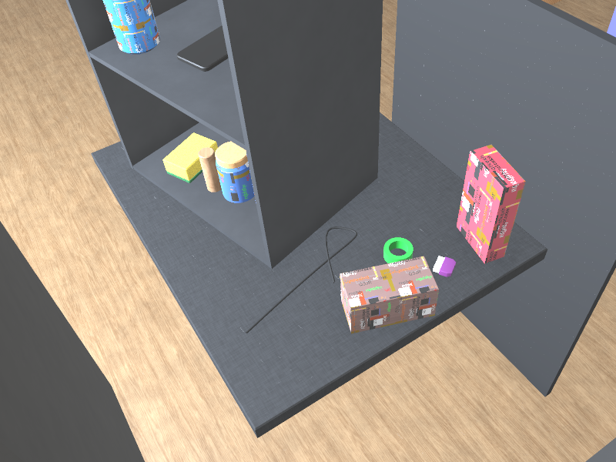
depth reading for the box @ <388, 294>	85.7 cm
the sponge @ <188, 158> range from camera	112.4 cm
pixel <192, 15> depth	104.4 cm
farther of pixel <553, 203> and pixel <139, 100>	Pixel <553, 203>
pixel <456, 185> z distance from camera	109.1 cm
